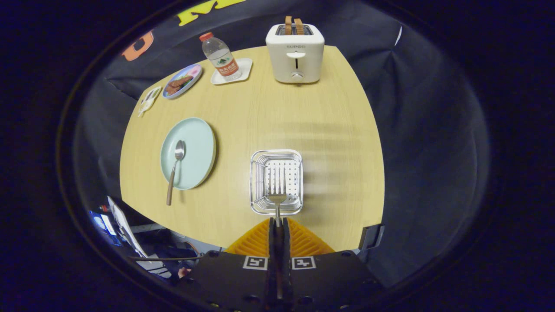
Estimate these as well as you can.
> closest to cam between the surface at x=193, y=183 and the surface at x=347, y=223? Reply in plain English.
Looking at the surface at x=193, y=183 and the surface at x=347, y=223, what sits nearer the lens is the surface at x=347, y=223.
> Measure the straight-line distance from the surface at x=193, y=183 to the surface at x=370, y=75. (in m) Reply in plain English.
A string stretched from the surface at x=193, y=183 to the surface at x=370, y=75 would measure 1.000 meters.
> Give me the depth of the surface at x=370, y=75. (in m) Reply in plain English.
Along the camera's viewing axis, the surface at x=370, y=75 is 0.541 meters out.
> What distance is the surface at x=386, y=207 from the camera at? (in m) Reply in plain English.
The distance from the camera to the surface at x=386, y=207 is 0.301 meters.
> Using depth, how far is the surface at x=386, y=207 from the surface at x=291, y=141? (in m) Reply in plain English.
The direct distance between the surface at x=386, y=207 and the surface at x=291, y=141 works out to 0.358 meters.
